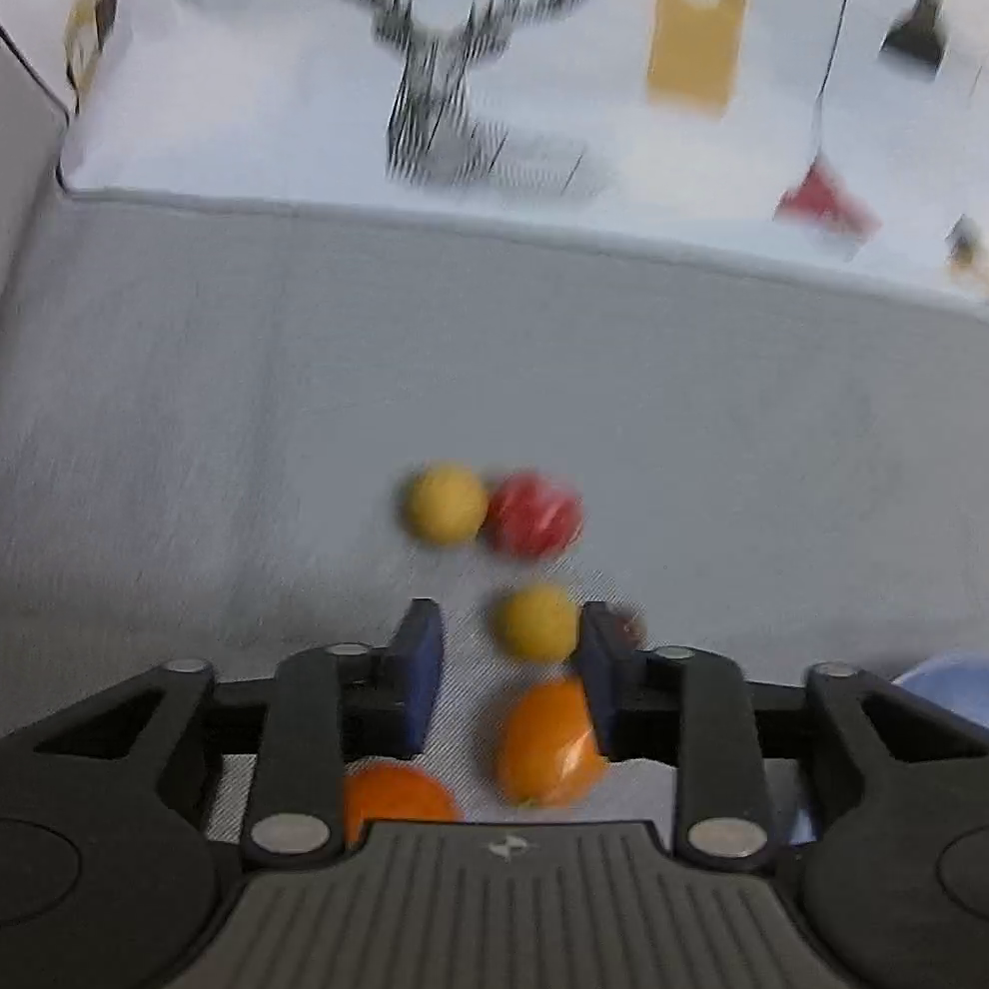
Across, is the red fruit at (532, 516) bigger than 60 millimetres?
nope
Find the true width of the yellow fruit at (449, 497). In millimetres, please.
around 28 millimetres
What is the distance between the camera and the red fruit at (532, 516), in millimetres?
around 249 millimetres
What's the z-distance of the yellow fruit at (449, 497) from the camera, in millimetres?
around 247 millimetres
